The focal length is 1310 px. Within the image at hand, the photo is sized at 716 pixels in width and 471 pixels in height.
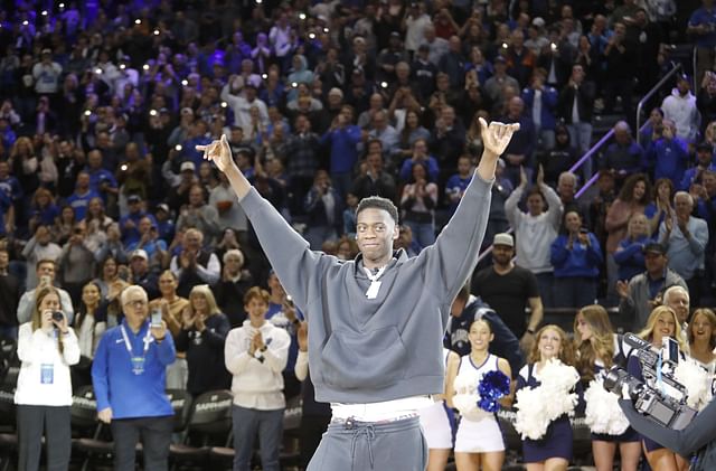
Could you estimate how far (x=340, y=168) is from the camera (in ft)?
55.0

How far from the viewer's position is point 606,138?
16.4 m

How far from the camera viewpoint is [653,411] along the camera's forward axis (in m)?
5.72

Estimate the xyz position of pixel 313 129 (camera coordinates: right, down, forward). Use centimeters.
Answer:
(-60, -144, 1766)

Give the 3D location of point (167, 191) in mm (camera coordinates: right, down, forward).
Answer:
(-2606, -596, 17859)

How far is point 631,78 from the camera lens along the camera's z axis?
696 inches

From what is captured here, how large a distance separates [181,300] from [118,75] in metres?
8.41

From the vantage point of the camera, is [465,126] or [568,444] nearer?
[568,444]

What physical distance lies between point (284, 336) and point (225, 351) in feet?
1.86

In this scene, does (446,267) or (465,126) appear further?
(465,126)

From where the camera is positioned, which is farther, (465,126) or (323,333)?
(465,126)

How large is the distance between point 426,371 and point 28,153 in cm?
1447

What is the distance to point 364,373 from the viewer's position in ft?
16.9

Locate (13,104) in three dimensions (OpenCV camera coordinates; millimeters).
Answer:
(-5539, -2107, 21047)

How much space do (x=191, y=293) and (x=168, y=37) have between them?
1012cm

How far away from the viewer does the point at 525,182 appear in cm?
1482

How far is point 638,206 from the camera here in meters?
14.0

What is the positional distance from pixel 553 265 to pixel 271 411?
3824 mm

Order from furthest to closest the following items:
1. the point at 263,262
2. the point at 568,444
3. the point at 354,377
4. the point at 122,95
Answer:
the point at 122,95
the point at 263,262
the point at 568,444
the point at 354,377

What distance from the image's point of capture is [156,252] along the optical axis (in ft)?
50.7

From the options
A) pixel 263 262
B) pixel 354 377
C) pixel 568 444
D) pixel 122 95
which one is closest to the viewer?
pixel 354 377

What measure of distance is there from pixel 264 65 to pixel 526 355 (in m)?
9.55

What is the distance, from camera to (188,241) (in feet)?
48.5
